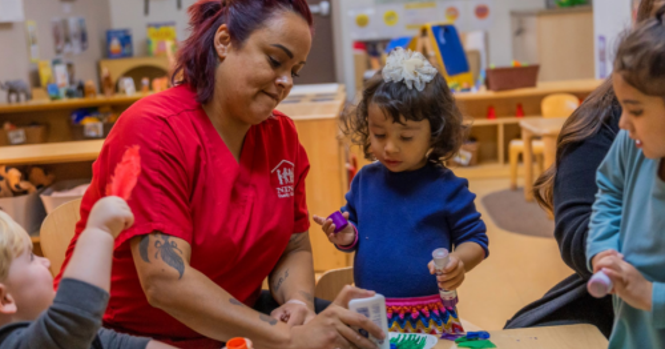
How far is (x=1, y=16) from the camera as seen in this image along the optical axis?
4.81 meters

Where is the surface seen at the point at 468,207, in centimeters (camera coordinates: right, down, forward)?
(32, 8, 169)

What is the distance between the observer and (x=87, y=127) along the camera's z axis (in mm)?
4730

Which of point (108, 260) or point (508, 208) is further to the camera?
point (508, 208)

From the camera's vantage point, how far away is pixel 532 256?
4.06 metres

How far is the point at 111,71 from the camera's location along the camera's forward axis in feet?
22.2

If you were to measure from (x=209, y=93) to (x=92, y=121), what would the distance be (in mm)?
3572

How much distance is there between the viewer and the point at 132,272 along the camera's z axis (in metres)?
1.49

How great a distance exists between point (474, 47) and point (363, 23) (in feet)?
4.18

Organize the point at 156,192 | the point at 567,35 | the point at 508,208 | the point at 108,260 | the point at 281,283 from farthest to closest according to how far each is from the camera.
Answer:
the point at 567,35
the point at 508,208
the point at 281,283
the point at 156,192
the point at 108,260

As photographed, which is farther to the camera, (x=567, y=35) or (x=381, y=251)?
(x=567, y=35)

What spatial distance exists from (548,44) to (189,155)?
245 inches

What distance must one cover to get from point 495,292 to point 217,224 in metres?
2.35

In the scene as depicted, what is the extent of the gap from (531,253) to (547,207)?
243cm

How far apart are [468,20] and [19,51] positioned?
4.40 metres

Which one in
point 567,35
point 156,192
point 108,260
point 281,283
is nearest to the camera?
point 108,260

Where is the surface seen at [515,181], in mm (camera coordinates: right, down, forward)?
(1380, 56, 5481)

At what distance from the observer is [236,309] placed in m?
1.38

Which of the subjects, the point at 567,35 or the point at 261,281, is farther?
the point at 567,35

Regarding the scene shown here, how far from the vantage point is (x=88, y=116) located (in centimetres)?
502

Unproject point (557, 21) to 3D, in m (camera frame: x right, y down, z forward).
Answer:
(2.16, -1.46, 7.01)

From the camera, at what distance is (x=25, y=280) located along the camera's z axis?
106 centimetres

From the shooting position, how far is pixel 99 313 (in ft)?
3.29
